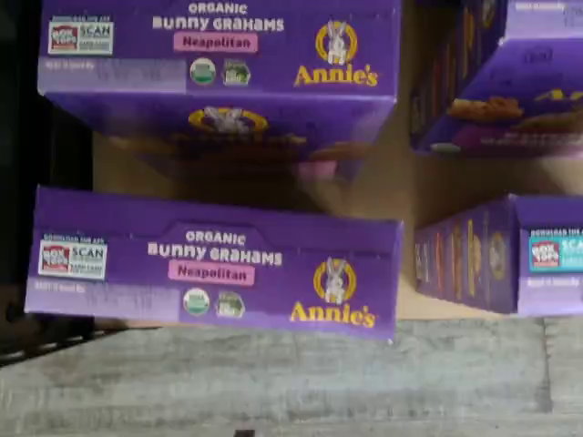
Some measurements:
The surface at (x=403, y=176) — depth? Report lengths in metres. Return JSON.

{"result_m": 0.406}

What's the depth to the surface at (x=117, y=284)? Report lengths in metres. Return JSON.

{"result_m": 0.210}

How far is the surface at (x=315, y=247) away from the surface at (x=372, y=362)? Report lengths in metres. Return JSON.

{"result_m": 0.288}

Work out how far the surface at (x=413, y=198) is from the surface at (x=458, y=317). Report lengths in metres. Return JSON.

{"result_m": 0.092}

